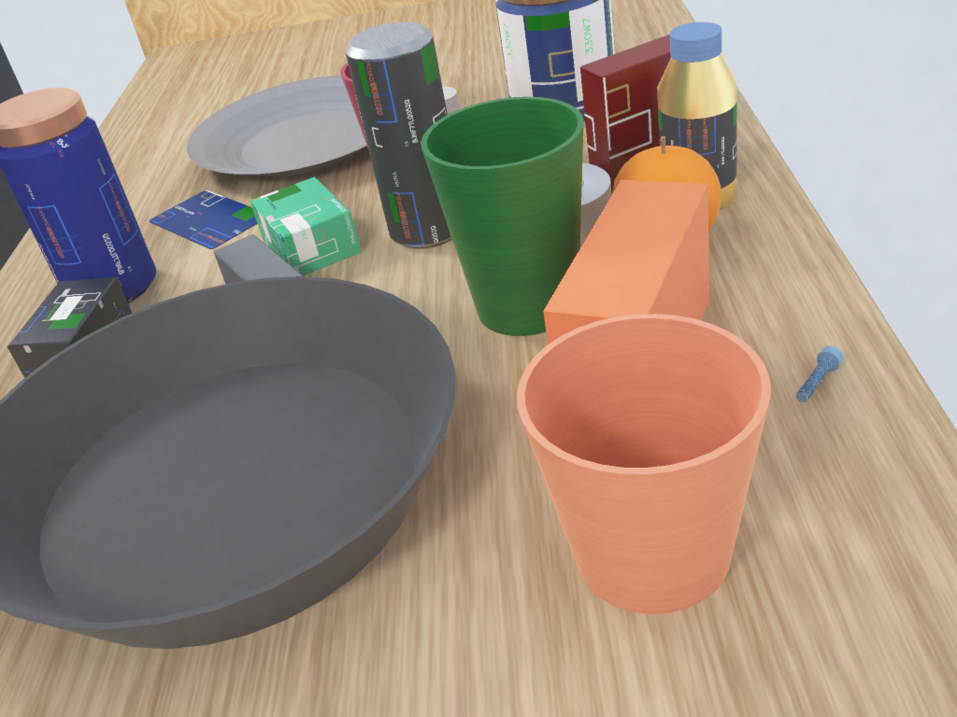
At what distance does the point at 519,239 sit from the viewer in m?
0.502

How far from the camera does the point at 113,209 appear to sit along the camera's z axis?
612 mm

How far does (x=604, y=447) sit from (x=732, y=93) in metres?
0.276

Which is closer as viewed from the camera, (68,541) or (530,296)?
(68,541)

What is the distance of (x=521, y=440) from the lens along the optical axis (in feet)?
1.575

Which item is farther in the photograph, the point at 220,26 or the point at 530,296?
the point at 220,26

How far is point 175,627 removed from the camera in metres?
0.373

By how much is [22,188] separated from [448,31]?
0.515 meters

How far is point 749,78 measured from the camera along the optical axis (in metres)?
2.712

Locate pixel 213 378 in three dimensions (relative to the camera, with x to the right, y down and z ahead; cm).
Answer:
(-15.0, 1.1, 55.5)

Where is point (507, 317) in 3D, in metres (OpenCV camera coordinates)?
(0.016, -0.022, 0.541)

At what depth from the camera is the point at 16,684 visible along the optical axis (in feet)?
1.338

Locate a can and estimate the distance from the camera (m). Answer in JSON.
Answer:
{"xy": [400, 124], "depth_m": 0.586}

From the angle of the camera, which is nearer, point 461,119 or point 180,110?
point 461,119

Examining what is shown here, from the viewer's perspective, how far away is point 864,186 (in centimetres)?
216.4

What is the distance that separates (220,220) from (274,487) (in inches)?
12.16

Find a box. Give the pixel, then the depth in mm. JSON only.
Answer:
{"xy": [307, 226], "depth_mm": 624}

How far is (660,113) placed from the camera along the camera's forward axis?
60.3 centimetres

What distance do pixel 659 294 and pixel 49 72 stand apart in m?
3.886
